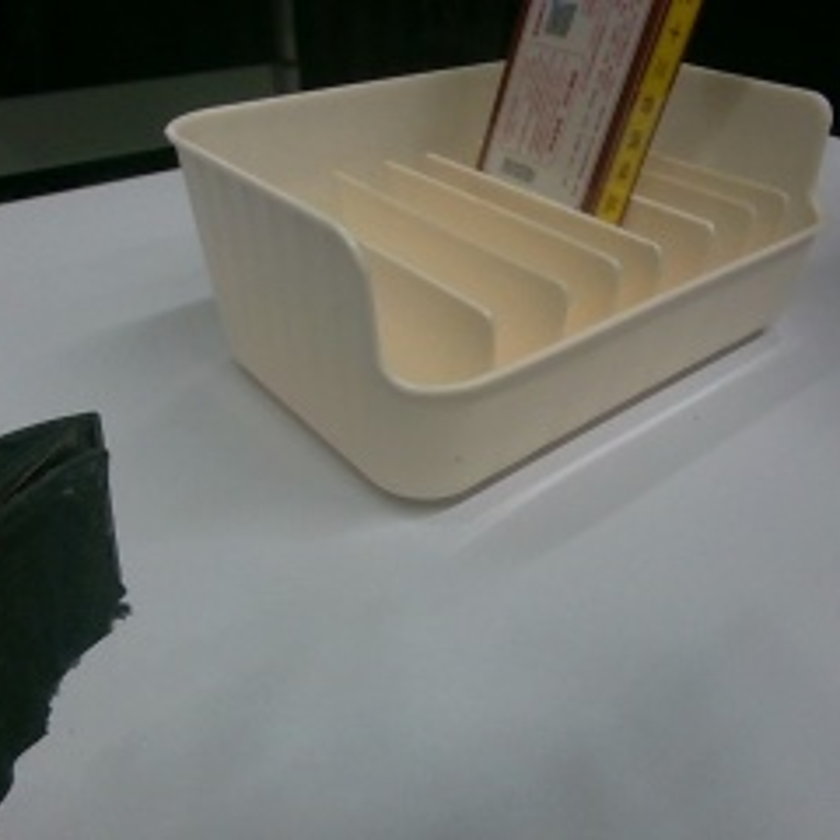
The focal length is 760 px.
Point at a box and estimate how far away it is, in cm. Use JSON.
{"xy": [453, 316], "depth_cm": 22.5}
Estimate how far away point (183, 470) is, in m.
0.257
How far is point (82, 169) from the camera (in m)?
1.826
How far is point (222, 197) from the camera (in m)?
0.239
